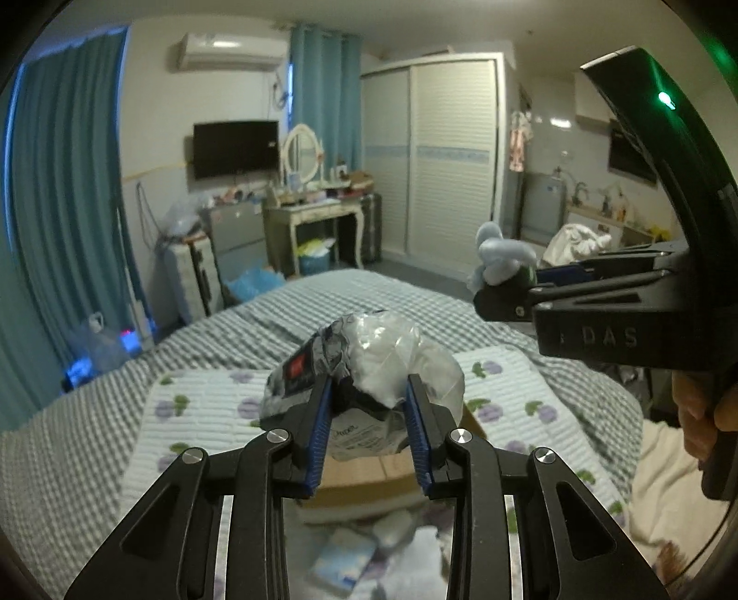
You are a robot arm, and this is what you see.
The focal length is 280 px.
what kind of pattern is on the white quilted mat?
it has purple flowers with green leaves on it.
Estimate the distance from the camera to the sliding wardrobe seen at x=434, y=153. In mm, please.
about 2143 millimeters
How much distance separates the camera from the point seen at x=365, y=369 (mm)?
about 109 millimeters
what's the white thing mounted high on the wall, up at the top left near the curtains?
it's a wall-mounted air conditioner.
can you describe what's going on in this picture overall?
a black two-fingered gripper is holding a crinkly plastic package above an open cardboard box in a lived-in bedroom. another black gripper device is held by a hand on the right. furniture and household clutter fill the back of the room.
